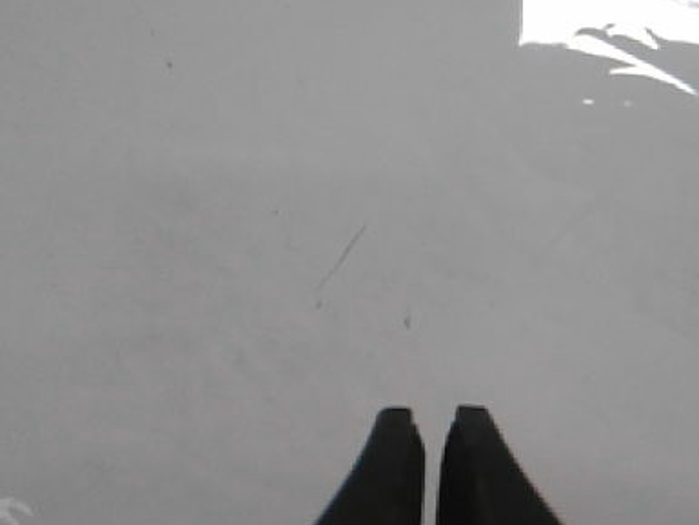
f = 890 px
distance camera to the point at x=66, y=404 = 201 mm
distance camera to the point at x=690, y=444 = 186 mm
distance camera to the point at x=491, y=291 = 193 mm
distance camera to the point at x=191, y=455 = 197 mm
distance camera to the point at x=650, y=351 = 188 mm
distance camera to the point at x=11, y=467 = 200 mm
